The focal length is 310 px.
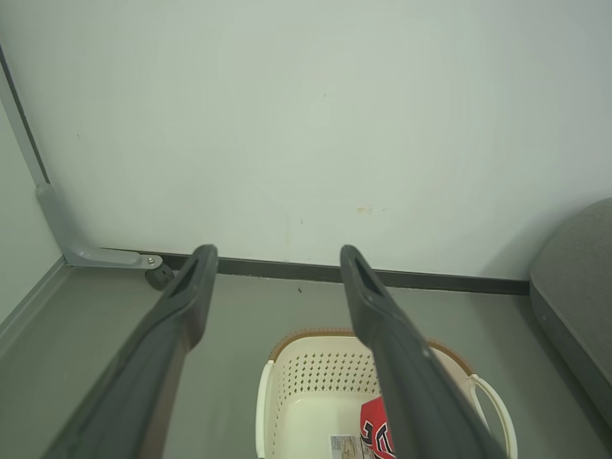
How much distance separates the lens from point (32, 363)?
18.77 inches

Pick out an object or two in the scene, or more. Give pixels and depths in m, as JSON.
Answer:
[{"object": "black baseboard", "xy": [440, 278], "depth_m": 0.743}, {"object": "basket", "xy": [313, 382], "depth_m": 0.499}]

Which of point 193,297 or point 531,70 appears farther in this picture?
point 531,70

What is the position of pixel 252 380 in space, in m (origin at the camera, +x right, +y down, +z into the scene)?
(-0.093, 0.268, 0.521)

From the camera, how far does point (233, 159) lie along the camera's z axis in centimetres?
56.6

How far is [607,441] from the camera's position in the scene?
508 mm

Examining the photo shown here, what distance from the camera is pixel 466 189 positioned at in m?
0.619

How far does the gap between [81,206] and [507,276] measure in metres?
0.983

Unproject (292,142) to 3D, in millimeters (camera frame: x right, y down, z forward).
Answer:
(-22, -156, 554)

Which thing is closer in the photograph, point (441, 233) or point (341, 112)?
point (341, 112)

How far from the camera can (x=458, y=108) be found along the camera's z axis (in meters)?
0.533

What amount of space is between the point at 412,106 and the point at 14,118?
67.5cm

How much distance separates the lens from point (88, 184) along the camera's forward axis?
579 millimetres

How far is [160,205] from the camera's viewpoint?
613 millimetres

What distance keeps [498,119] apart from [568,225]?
0.264 meters

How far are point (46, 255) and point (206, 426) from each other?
1.499 ft

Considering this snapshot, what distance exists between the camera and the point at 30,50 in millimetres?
445
